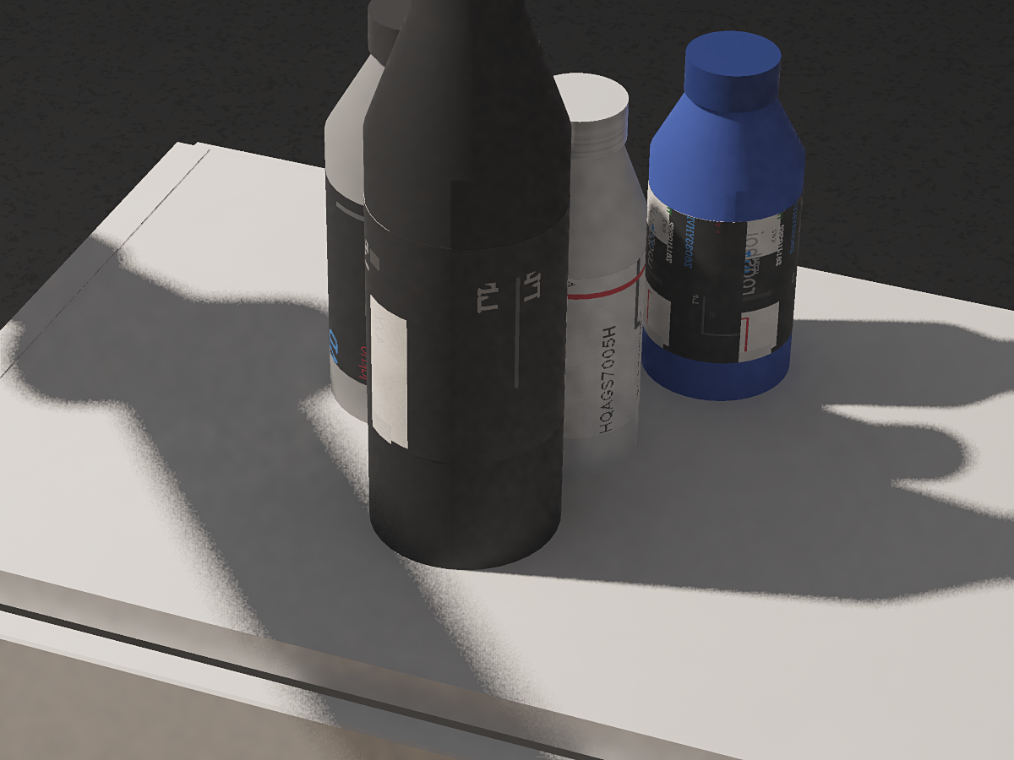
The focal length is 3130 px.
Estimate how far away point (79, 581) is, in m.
0.944
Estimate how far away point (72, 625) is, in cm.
109.1
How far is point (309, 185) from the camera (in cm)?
113.9
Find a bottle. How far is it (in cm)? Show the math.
Position in the image: (723, 225)
Edge pixels: (713, 400), (734, 31)
Size in the image = √((734 - 713)² + (400 - 31)²) = 370 px
Physical size ≈ 12.3 cm
Distance = focal length × physical size / size in the image = 3130 × 12.3 / 370 = 104.1 cm
